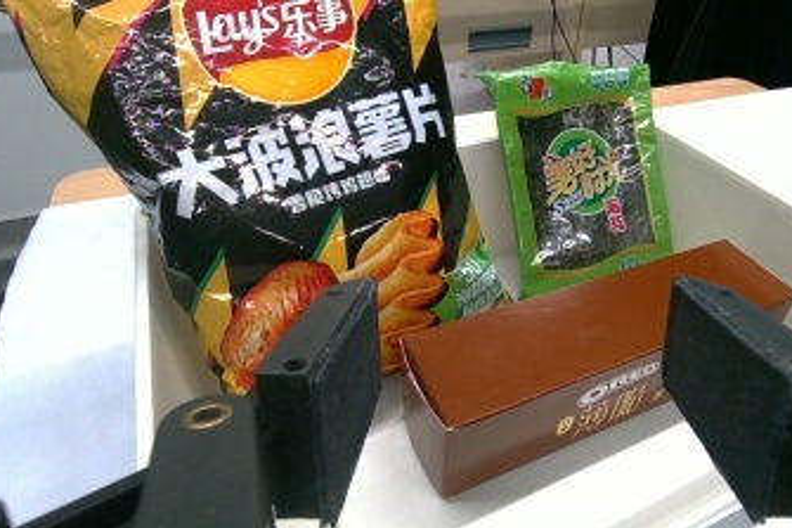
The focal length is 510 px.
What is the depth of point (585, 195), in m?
0.297
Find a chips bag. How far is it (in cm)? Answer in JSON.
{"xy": [573, 110], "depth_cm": 29.3}
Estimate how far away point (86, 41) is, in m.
0.160
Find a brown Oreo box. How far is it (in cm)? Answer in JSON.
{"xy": [537, 372], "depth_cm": 19.8}
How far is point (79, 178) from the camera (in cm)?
41.8
